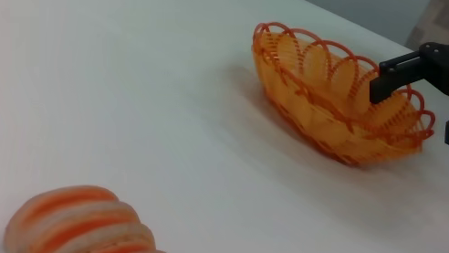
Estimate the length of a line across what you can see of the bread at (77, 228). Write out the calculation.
True span ~ 6.0 cm
Endpoints: (6, 228), (148, 228)
Apparent span = 148 - 6 = 142 px
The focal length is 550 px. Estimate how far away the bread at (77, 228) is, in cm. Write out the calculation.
Distance = focal length * true span / apparent span = 550 * 6.0 / 142 = 23.2 cm
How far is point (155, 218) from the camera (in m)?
0.308
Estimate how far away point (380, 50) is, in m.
0.750
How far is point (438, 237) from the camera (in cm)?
38.9
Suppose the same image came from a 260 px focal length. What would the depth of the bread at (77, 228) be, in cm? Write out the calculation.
Distance = focal length * true span / apparent span = 260 * 6.0 / 142 = 11.0 cm
